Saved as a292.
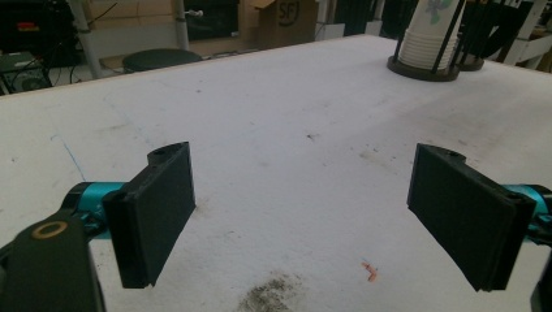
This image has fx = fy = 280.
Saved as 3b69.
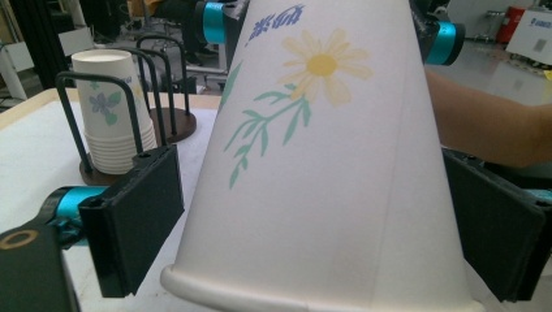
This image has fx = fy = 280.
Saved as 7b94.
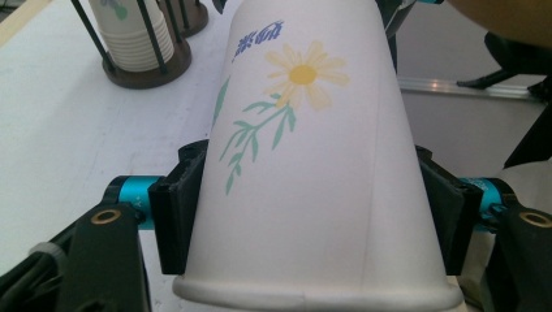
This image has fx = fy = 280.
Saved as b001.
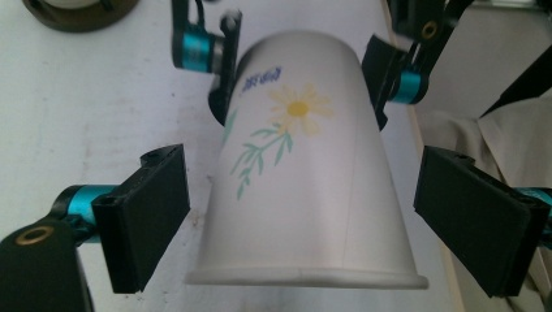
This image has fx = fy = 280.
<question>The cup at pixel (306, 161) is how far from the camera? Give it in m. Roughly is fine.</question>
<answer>0.08 m</answer>
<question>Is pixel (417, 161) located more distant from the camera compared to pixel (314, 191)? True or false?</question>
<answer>true</answer>
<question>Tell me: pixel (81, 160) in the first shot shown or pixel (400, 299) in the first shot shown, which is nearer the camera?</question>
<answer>pixel (400, 299) in the first shot shown</answer>
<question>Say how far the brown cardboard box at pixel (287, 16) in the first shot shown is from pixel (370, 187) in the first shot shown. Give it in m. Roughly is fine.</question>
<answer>2.54 m</answer>
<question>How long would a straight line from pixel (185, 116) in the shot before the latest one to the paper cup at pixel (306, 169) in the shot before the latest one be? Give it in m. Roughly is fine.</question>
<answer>0.26 m</answer>
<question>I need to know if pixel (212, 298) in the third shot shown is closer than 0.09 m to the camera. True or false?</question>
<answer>true</answer>
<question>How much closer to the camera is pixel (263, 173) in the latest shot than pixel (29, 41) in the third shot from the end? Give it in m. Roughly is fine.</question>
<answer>0.97 m</answer>
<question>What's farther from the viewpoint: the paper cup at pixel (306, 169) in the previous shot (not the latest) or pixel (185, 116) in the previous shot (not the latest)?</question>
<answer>pixel (185, 116) in the previous shot (not the latest)</answer>
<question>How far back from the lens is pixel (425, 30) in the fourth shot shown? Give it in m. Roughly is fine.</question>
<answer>0.10 m</answer>
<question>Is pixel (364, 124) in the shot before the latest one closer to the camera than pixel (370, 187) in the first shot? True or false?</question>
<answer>true</answer>
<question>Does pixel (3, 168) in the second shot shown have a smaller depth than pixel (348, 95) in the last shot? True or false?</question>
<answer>false</answer>
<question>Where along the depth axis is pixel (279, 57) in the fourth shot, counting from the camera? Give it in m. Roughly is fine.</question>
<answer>0.10 m</answer>
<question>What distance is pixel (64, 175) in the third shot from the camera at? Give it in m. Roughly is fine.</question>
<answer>0.26 m</answer>
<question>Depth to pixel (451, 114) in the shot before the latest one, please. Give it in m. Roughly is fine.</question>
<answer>1.22 m</answer>
